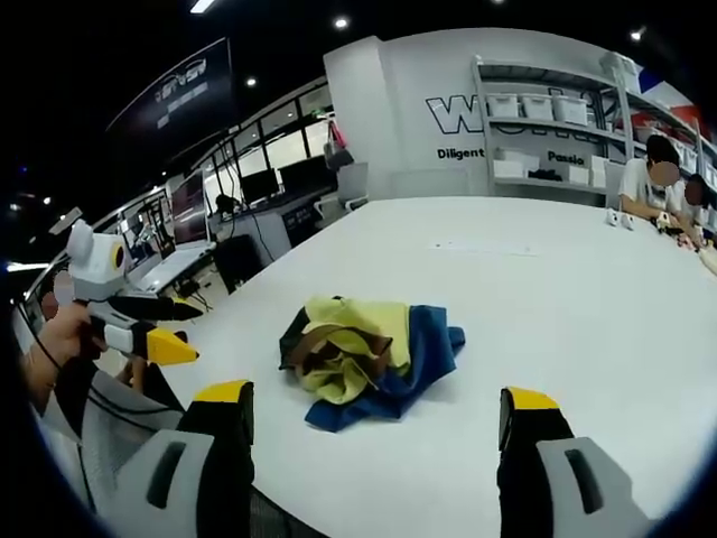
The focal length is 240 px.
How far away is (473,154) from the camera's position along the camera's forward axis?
7.207 ft

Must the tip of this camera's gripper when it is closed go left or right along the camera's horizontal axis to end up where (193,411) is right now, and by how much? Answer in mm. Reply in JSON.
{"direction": "left", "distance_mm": 87}

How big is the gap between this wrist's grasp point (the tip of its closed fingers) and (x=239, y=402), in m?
0.08

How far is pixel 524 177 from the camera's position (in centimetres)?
161.0

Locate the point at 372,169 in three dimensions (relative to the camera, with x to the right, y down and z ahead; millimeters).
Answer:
(-3, -1289, 2531)

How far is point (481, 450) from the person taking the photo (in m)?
0.17

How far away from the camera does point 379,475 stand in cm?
16.7

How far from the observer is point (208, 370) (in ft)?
1.06

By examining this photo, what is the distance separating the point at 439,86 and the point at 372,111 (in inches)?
33.13

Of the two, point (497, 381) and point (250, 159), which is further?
point (250, 159)

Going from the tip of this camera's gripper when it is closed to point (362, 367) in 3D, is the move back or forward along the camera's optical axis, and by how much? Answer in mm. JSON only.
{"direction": "forward", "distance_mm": 108}

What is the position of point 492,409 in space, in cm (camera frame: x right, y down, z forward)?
(12.8, 13.7, 20.2)

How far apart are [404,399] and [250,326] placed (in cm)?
33.9

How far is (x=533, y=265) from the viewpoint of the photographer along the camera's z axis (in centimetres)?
41.7

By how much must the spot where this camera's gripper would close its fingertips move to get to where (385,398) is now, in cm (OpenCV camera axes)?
(0.3, 7.2, 10.5)

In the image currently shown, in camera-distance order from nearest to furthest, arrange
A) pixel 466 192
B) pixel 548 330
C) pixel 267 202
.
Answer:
pixel 548 330, pixel 466 192, pixel 267 202

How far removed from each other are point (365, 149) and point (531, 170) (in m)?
1.79

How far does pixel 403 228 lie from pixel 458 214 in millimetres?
223

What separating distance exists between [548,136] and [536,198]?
797 millimetres

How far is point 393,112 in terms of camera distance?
211.8 cm

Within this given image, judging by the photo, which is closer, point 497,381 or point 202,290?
point 497,381

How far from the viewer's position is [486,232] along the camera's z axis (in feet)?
1.98

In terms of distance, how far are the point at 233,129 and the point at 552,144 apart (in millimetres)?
2888

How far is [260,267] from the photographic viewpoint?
8.146 feet

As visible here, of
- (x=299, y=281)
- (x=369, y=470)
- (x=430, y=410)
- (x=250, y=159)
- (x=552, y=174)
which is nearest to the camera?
(x=369, y=470)

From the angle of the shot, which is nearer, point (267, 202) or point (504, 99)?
point (504, 99)

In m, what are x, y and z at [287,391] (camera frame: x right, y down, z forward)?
(-0.114, 0.148, 0.276)
